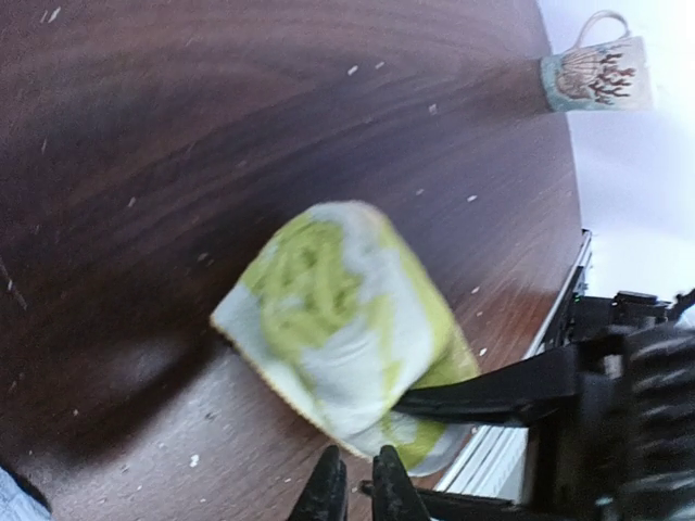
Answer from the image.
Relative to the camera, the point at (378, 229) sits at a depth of 0.11 meters.
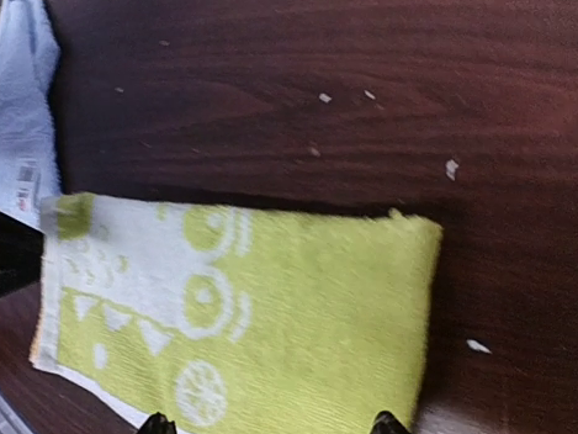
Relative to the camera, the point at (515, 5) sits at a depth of 0.14 meters.
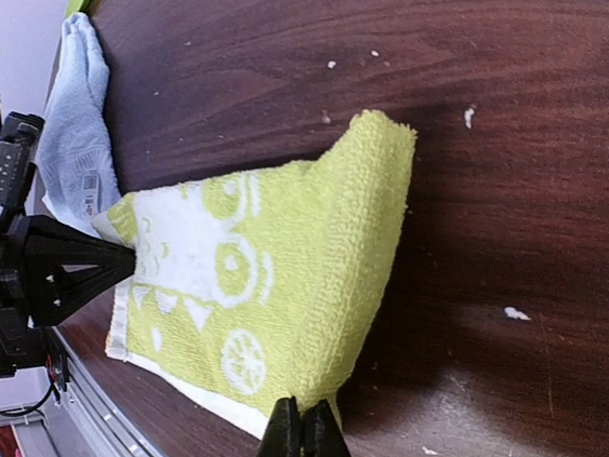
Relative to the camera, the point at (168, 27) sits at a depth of 0.24 meters.
